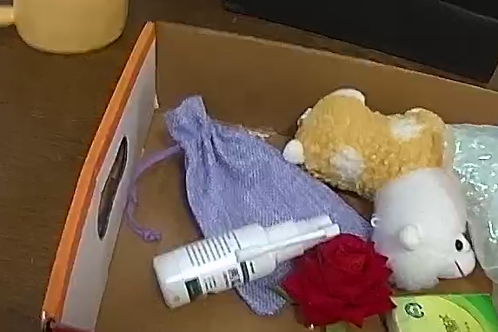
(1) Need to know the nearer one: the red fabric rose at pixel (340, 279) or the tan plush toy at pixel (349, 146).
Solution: Depth-wise, of the red fabric rose at pixel (340, 279) and the tan plush toy at pixel (349, 146), the nearer is the red fabric rose.
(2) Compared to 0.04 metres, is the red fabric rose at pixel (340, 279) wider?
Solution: yes
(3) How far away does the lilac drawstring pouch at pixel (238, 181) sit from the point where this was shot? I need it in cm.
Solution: The range from the camera to the lilac drawstring pouch at pixel (238, 181) is 38.6 centimetres.
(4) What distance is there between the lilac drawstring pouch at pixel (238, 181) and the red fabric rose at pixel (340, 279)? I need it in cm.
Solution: The straight-line distance between the lilac drawstring pouch at pixel (238, 181) and the red fabric rose at pixel (340, 279) is 9.2 centimetres.
